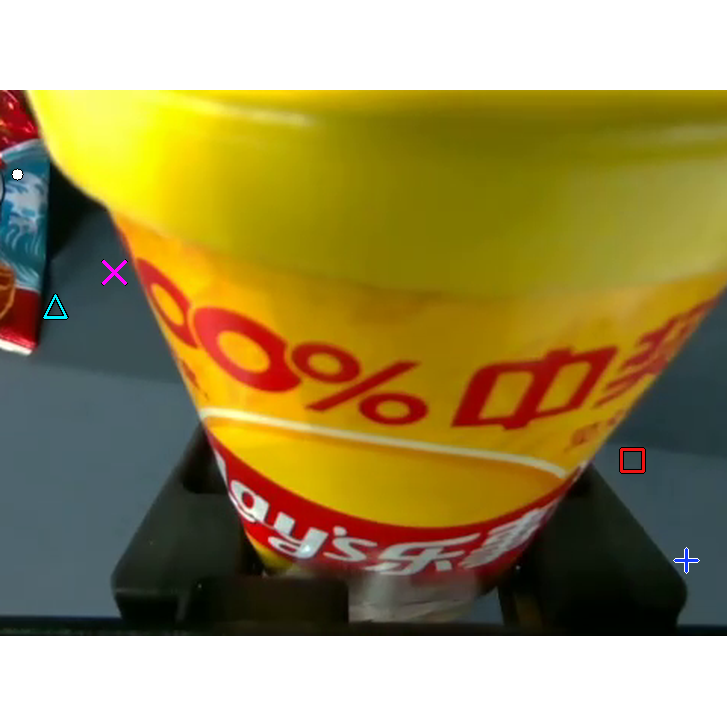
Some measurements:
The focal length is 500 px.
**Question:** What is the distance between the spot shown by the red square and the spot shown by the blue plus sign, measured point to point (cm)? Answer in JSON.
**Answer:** {"result_cm": 4.9}

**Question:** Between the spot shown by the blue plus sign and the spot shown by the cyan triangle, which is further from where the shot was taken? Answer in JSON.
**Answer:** {"result": "spot shown by the cyan triangle"}

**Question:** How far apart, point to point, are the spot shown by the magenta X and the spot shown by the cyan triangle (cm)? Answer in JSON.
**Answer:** {"result_cm": 4.5}

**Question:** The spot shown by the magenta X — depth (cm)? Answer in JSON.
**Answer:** {"result_cm": 33.3}

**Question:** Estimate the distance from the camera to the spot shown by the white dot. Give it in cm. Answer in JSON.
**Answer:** {"result_cm": 28.7}

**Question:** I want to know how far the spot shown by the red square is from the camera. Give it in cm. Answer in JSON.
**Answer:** {"result_cm": 25.7}

